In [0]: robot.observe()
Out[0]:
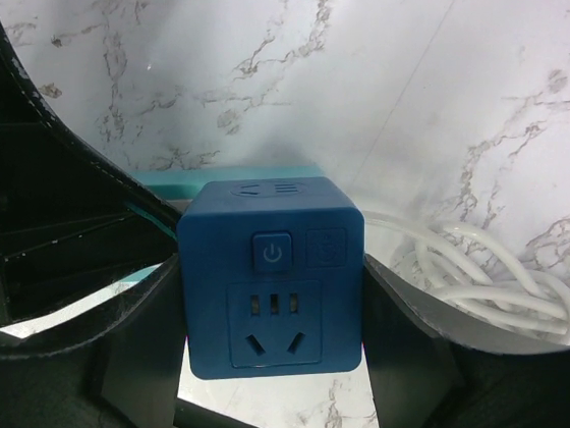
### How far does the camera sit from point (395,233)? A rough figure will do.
24 cm.

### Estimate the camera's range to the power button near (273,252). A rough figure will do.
12 cm.

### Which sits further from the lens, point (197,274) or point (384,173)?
Point (384,173).

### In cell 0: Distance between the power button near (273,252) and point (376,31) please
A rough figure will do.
15 cm.

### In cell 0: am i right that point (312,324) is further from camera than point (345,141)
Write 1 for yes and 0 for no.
0

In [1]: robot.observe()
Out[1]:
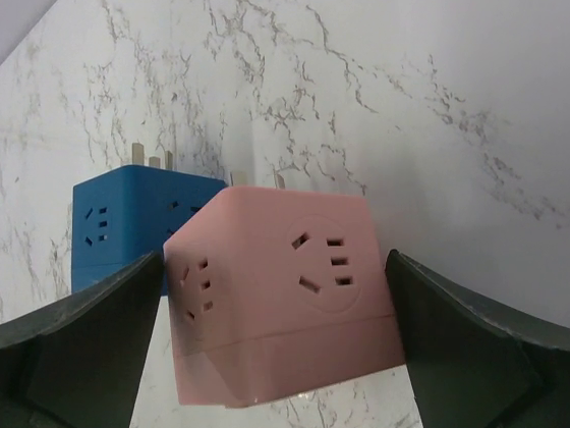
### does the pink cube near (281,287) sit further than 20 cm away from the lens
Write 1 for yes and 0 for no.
0

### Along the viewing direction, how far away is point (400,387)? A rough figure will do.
15 cm.

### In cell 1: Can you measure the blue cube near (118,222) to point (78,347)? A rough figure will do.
9 cm.

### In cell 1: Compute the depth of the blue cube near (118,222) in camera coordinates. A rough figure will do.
17 cm.

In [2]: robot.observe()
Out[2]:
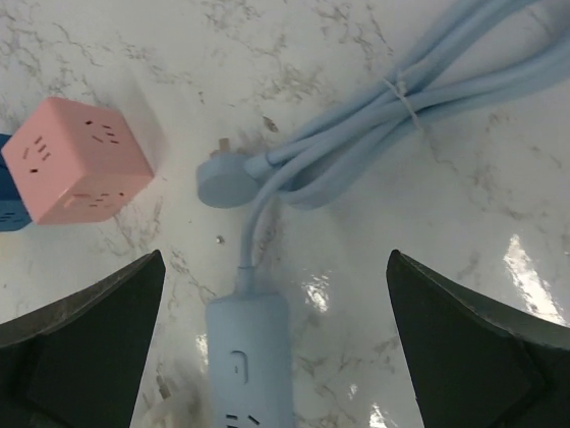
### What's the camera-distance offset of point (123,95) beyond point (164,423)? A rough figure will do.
4 cm.

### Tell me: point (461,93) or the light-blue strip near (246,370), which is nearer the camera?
Point (461,93).

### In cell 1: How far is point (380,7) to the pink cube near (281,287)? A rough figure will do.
13 cm.

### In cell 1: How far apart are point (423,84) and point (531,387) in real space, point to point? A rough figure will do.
12 cm.

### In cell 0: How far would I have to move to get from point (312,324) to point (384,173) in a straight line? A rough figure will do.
13 cm.

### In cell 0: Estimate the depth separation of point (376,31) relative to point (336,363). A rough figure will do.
8 cm.

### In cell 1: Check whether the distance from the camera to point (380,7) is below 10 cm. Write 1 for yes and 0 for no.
0

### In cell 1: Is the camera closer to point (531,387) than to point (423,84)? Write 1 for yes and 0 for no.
1

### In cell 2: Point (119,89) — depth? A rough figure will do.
29 cm.

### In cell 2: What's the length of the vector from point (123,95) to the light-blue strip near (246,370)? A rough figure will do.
21 cm.

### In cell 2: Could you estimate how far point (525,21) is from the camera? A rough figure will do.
19 cm.

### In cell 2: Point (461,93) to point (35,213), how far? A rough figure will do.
25 cm.

